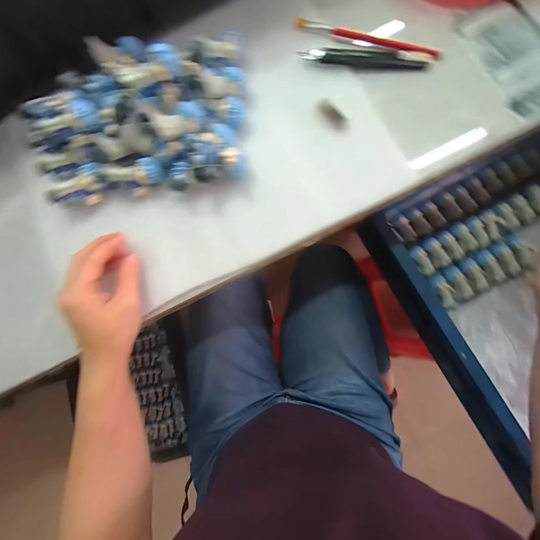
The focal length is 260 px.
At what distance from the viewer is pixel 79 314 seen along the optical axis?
0.767 feet

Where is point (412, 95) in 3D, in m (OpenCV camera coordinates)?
(0.161, -0.197, 0.295)

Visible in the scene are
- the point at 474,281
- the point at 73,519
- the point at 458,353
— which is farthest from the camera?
the point at 474,281

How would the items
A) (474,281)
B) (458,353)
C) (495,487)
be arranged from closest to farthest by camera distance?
(458,353), (474,281), (495,487)

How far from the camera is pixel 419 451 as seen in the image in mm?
821

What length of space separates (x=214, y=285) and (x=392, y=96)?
0.29 m

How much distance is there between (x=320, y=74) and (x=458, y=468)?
0.99 meters

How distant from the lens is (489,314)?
1.505 ft

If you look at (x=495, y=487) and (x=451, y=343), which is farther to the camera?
(x=495, y=487)

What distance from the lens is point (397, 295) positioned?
19.69 inches

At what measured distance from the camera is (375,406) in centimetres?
40.4

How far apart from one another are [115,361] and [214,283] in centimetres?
11.5

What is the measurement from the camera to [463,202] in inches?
19.01

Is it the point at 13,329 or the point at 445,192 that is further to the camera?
the point at 445,192

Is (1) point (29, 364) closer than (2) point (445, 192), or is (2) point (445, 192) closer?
(1) point (29, 364)

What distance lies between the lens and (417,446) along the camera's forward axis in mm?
827

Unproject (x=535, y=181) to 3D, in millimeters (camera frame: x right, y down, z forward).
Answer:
(475, -159, 468)

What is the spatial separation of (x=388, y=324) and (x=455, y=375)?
459 mm

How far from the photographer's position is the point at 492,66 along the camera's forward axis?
0.29 m

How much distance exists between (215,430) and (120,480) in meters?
0.15

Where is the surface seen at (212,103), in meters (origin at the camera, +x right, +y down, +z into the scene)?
(-0.062, -0.180, 0.282)

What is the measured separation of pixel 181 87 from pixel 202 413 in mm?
439

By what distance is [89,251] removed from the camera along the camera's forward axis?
0.825 feet
